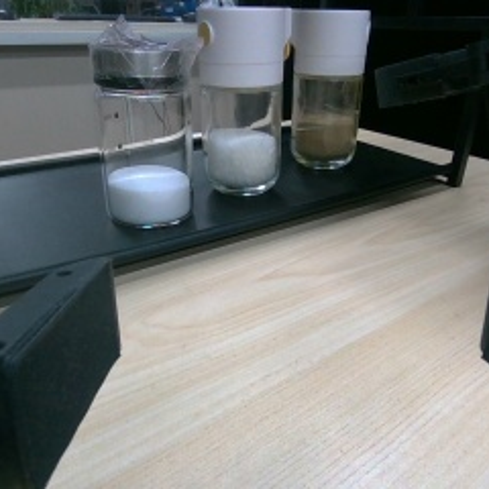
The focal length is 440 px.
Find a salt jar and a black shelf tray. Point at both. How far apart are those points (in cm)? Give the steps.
Salt jar: at (245, 31), depth ≈ 27.7 cm
Black shelf tray: at (29, 223), depth ≈ 28.7 cm
Offset across the image ≈ 18.5 cm
Depth offset = 28.7 - 27.7 = 1.0 cm
Straight-line distance = sqrt(offset across the image^2 + depth offset^2) = sqrt(18.5^2 + 1.0^2) = 18.5 cm
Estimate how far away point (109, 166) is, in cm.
27.2
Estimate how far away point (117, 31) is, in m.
0.254
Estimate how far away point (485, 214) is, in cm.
34.7
